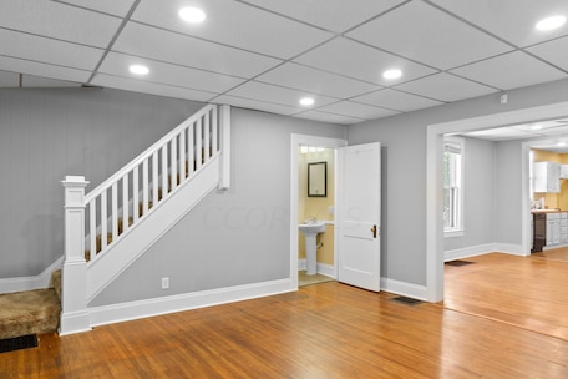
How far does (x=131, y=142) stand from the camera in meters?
5.13

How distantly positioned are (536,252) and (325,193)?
577cm

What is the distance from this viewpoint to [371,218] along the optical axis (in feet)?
18.1

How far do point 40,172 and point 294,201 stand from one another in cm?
315

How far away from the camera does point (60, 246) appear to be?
15.4 feet

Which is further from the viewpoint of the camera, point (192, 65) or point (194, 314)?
point (194, 314)

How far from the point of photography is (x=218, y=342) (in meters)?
3.53

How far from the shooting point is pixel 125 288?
13.8 feet

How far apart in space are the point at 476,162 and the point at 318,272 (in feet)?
15.2

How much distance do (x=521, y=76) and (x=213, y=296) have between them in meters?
3.99

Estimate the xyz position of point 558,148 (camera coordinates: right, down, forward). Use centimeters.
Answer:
(699, -101, 1023)

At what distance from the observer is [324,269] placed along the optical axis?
668 centimetres

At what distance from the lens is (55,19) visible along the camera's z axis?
2621 mm

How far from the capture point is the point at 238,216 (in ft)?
16.7

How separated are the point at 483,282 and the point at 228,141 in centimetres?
447

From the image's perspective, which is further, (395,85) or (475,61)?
(395,85)

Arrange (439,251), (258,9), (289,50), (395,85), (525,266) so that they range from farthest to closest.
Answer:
1. (525,266)
2. (439,251)
3. (395,85)
4. (289,50)
5. (258,9)

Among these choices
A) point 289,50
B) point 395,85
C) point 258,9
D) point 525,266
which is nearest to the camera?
point 258,9

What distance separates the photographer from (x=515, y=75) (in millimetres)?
3699

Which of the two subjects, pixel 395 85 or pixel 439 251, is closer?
pixel 395 85

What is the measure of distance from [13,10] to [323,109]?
11.1 ft

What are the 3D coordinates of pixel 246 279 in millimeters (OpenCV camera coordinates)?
(-498, 1188, 5108)

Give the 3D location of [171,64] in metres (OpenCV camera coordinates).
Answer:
(-0.97, -1.06, 3.47)
